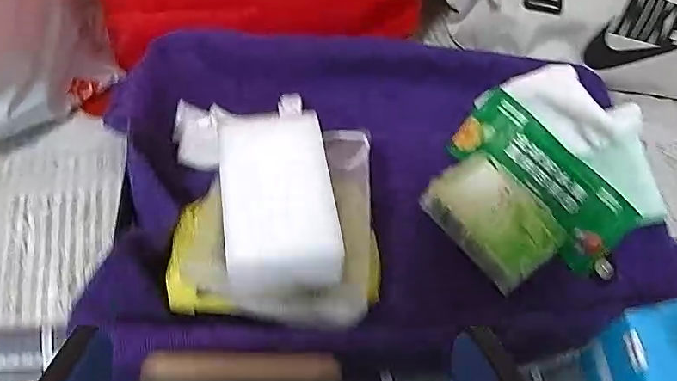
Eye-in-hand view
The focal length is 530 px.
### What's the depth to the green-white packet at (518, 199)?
Maybe 0.289 m.

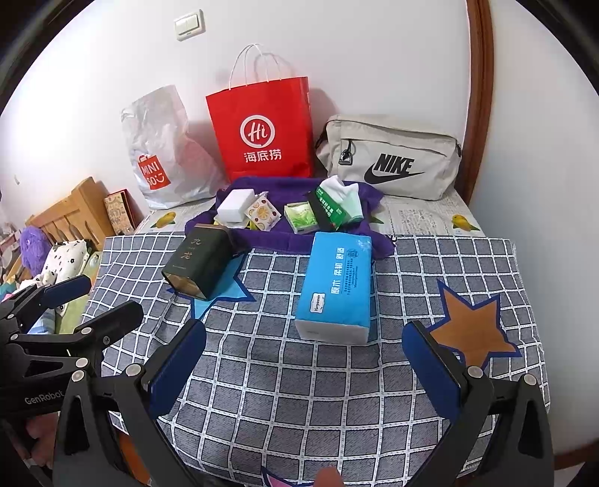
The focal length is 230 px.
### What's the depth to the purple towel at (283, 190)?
Maybe 0.549 m.

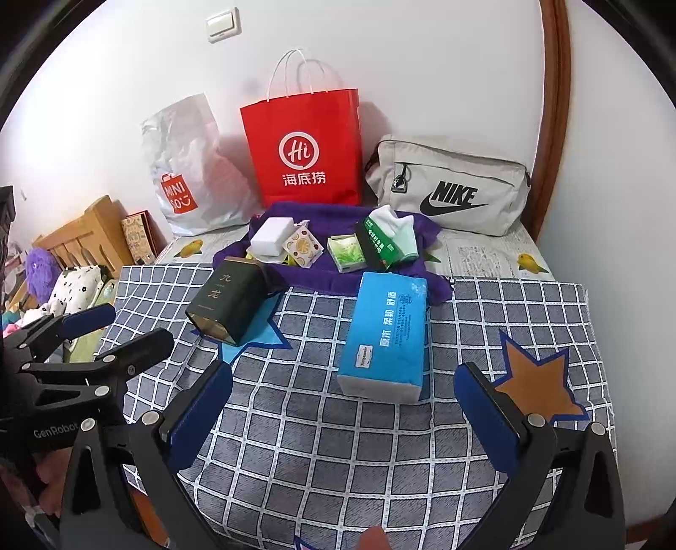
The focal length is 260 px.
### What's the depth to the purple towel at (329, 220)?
Maybe 0.541 m.

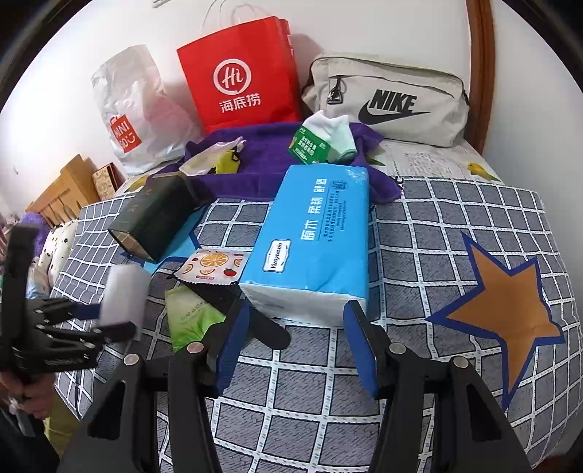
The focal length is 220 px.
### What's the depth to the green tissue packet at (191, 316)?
Maybe 0.172 m.

